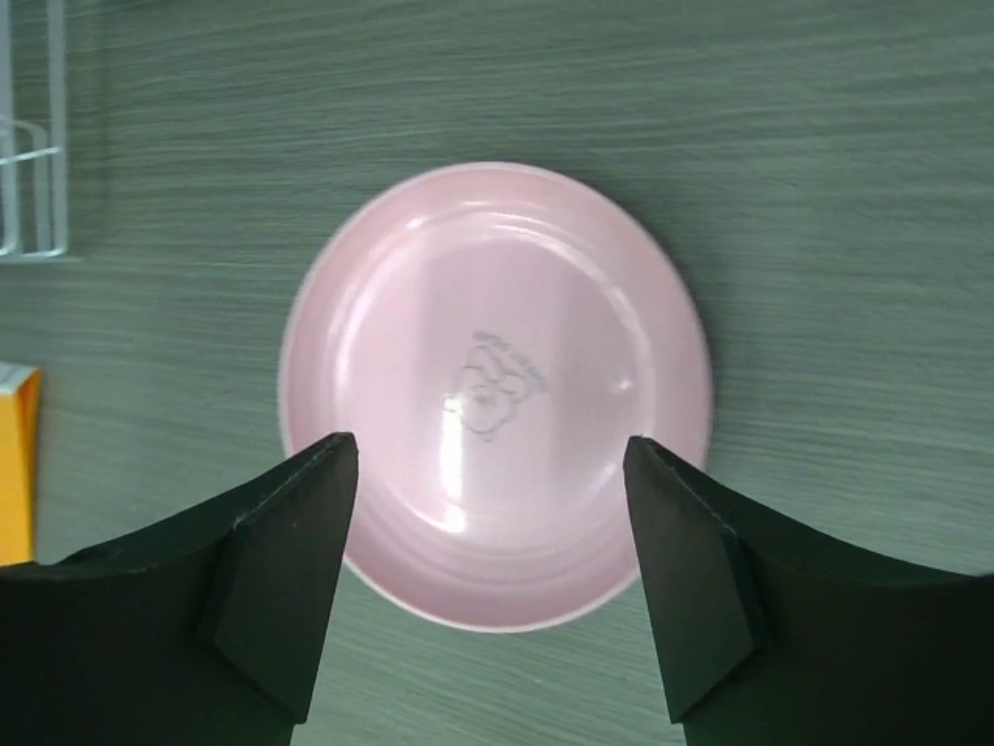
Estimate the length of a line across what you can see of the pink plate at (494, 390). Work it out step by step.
Actual size ≈ 19.5 cm
Edge pixels: (376, 590), (604, 199)
Size in the image = √((604 − 376)² + (590 − 199)²) = 453 px
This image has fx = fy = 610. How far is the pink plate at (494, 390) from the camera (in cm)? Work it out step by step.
Depth = focal length × actual size ÷ size in the image = 610 × 19.5 ÷ 453 = 26.3 cm
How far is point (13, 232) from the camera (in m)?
0.419
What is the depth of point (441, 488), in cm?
28.8
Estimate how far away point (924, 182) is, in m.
0.213
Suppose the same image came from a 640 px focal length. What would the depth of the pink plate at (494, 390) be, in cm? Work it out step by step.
Depth = focal length × actual size ÷ size in the image = 640 × 19.5 ÷ 453 = 27.5 cm
